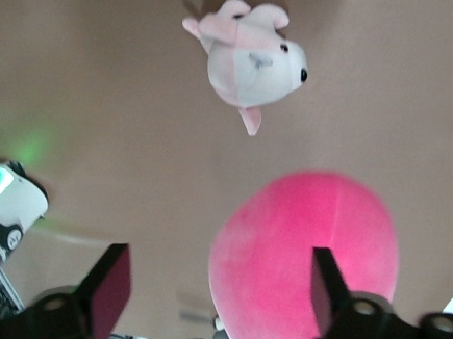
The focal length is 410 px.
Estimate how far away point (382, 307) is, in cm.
11.3
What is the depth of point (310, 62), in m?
0.592
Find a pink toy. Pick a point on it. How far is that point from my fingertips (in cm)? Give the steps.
Where the fingertips would meet: at (220, 279), depth: about 16.4 cm
Pink toy: at (306, 210), depth: about 22.2 cm
Ahead = object depth - fingertip depth = 22.2 - 16.4 = 5.8 cm
Right of the fingertips: about 4.4 cm
Down from the fingertips: about -1.6 cm
Total distance = sqrt(ahead^2 + right^2 + down^2) = sqrt(5.8^2 + 4.4^2 + (-1.6)^2) = 7.5 cm
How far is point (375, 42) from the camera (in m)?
0.559
